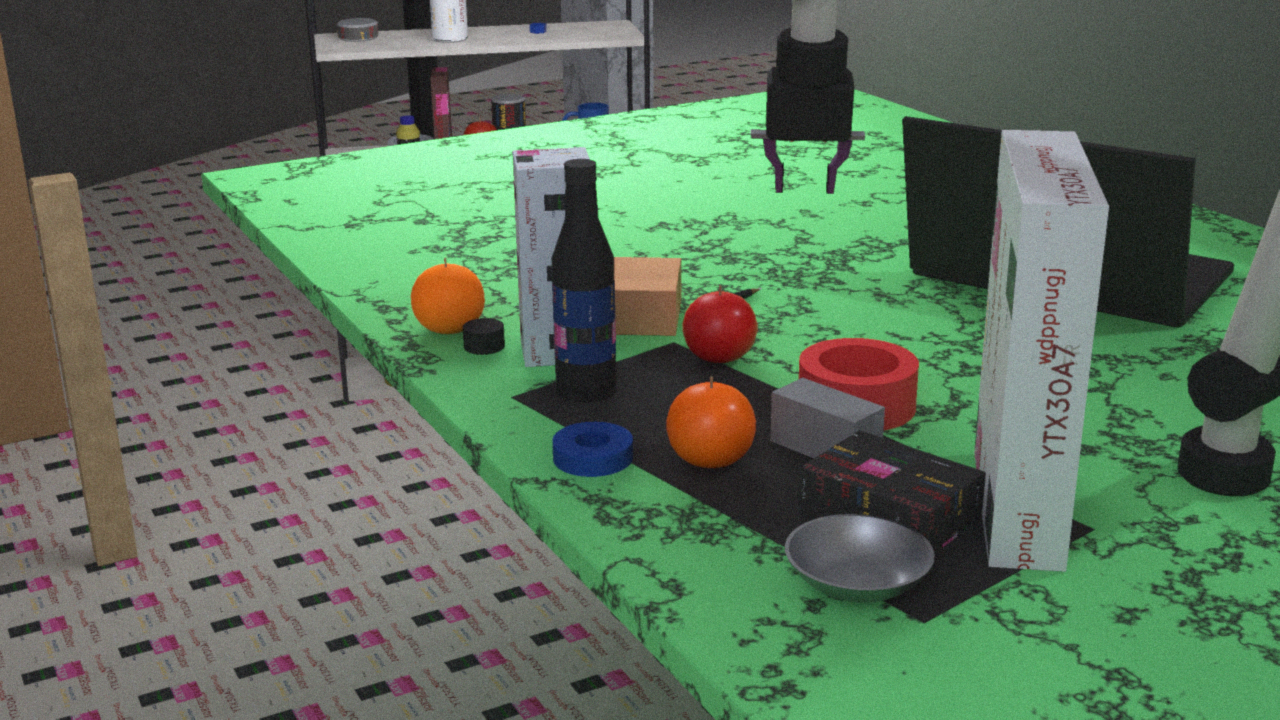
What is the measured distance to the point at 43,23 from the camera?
15.269ft

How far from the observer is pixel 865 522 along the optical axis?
1205 millimetres

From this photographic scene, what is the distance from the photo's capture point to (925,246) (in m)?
1.76

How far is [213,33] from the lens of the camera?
204.55 inches

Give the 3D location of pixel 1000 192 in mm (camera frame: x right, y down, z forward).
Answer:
(293, -136, 1238)

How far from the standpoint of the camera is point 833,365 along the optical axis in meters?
1.48

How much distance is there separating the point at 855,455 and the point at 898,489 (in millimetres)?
66

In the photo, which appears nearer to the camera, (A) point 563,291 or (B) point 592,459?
(B) point 592,459

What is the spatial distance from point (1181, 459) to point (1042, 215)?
359 millimetres

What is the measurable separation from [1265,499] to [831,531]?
386 mm

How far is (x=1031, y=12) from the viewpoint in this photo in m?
2.23

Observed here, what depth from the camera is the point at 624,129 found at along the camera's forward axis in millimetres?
2418

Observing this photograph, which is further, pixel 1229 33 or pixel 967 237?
pixel 1229 33

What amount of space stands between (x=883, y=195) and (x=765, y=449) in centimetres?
79.8

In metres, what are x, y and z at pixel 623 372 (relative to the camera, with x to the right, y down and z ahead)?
(-0.017, 0.013, 1.541)

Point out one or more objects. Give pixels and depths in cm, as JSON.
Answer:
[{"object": "box", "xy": [1038, 345], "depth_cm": 111.1}, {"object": "block", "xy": [820, 417], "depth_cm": 134.2}]

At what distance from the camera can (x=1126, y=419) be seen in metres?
1.43

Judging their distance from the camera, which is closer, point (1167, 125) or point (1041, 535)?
point (1041, 535)
